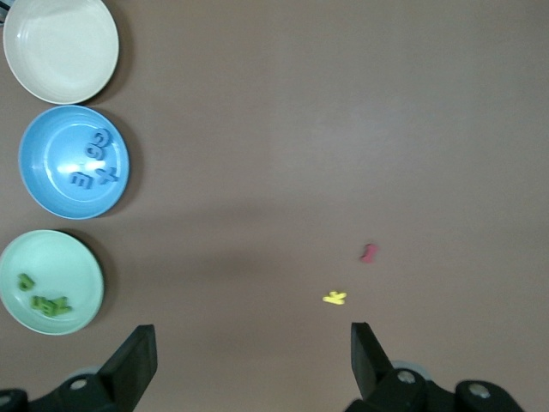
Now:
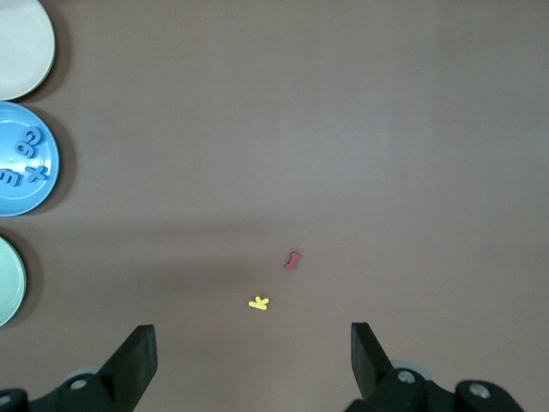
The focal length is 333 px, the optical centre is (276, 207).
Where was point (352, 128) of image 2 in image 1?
[429, 110]
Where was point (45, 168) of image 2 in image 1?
[114, 169]
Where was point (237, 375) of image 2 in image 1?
[313, 370]
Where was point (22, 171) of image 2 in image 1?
[92, 173]
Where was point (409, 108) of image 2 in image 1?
[493, 84]
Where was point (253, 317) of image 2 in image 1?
[329, 312]
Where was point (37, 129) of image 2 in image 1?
[105, 130]
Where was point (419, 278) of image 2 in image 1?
[506, 267]
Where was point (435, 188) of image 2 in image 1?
[523, 170]
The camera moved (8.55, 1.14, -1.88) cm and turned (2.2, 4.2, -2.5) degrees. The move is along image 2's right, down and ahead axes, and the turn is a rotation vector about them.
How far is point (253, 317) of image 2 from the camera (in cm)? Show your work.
Same point in image 1: (329, 312)
Lens distortion: small
Without the rotation = (329, 312) rotated by (-2.2, -4.2, 2.5) degrees = (300, 327)
Disparity in x = 300 - 253 = 47 px
Pixels from centre = 300 - 276 = 24 px
Depth = (focal length × move right - pixels from centre × move ahead) / disparity = (333 × 8.55 - 24 × (-1.88)) / 47 = (2847.15 - (-45.12)) / 47 = 2892.27 / 47 = 61.5 cm
